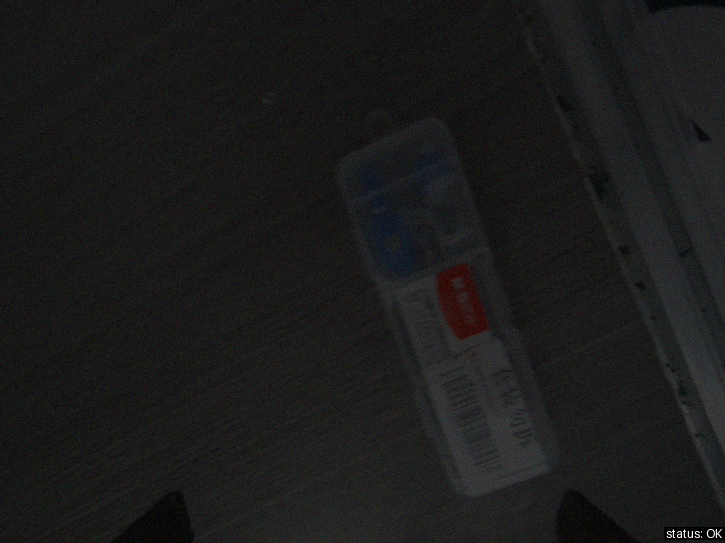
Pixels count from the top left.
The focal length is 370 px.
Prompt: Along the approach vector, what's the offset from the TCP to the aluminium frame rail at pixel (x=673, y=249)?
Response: 7.9cm.

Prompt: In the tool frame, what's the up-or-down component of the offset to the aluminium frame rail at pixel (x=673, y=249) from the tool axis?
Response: Up 3.5cm.

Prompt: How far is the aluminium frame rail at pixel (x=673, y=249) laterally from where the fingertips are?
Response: Right 12.2cm.

